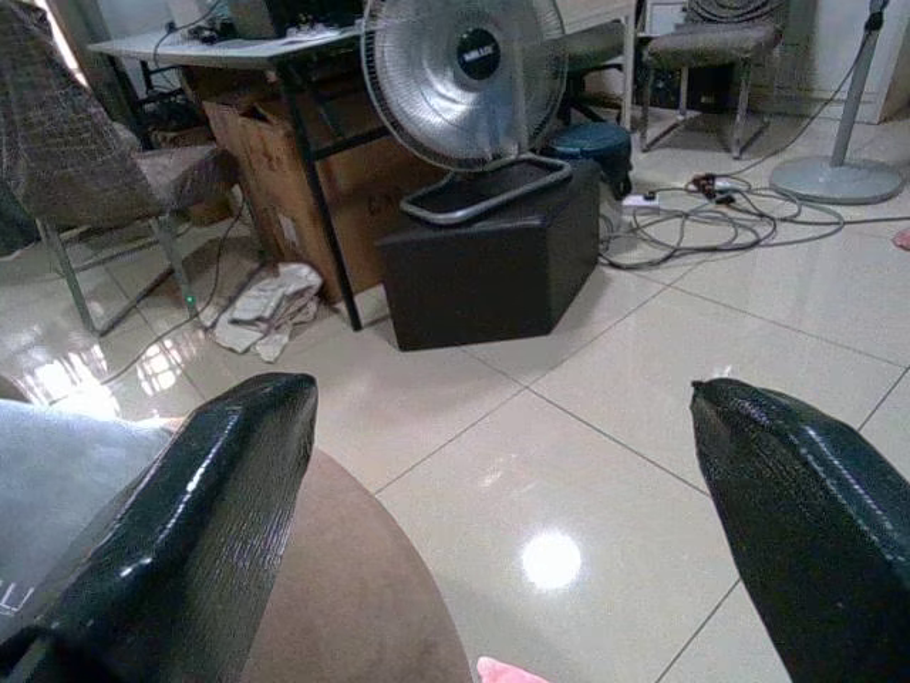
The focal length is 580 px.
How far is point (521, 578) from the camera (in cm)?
87.3
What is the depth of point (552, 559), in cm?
88.9
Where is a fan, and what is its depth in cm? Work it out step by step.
Location: (465, 74)
Opposite edges: (380, 114), (558, 105)
Size in the image = √((558 - 380)² + (114 - 105)²) = 178 px
Physical size ≈ 37.5 cm
Distance from the camera = focal length × physical size / size in the image = 580 × 37.5 / 178 = 122.2 cm
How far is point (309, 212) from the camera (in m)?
1.389
